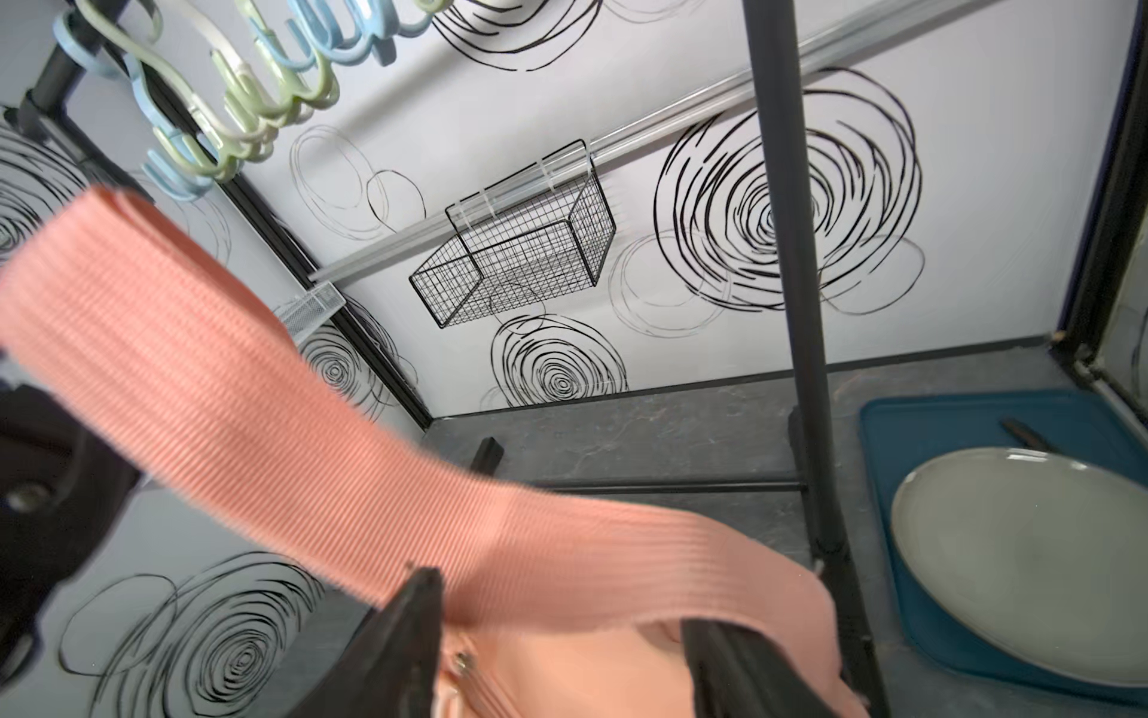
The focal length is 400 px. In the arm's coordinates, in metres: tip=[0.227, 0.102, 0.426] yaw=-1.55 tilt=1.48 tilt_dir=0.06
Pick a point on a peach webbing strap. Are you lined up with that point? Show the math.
Peach webbing strap: at (145, 335)
Where the gripper would land, going straight down: (564, 586)
Offset right in the picture ≈ -0.078 m
Offset up in the picture ≈ 0.032 m
Picture right, in the arm's axes = (cos(yaw), sin(yaw)) = (cos(-1.55), sin(-1.55)) = (0.021, -1.000)
Picture up, in the arm's axes = (-sin(yaw), cos(yaw)) = (1.000, 0.021)
Move = offset right · picture right + offset up · picture up = -0.078 · (0.021, -1.000) + 0.032 · (1.000, 0.021) = (0.030, 0.079) m
Goal = tip + move = (0.227, 0.102) + (0.030, 0.079) = (0.257, 0.181) m
Length of the move = √(0.030² + 0.079²) = 0.085 m
Lined up (within 0.02 m)? 0.085 ≥ 0.02, so no
